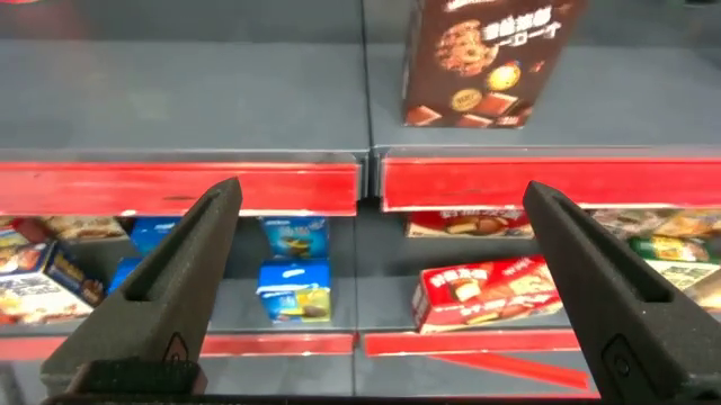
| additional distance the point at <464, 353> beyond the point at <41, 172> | 34.2 centimeters |
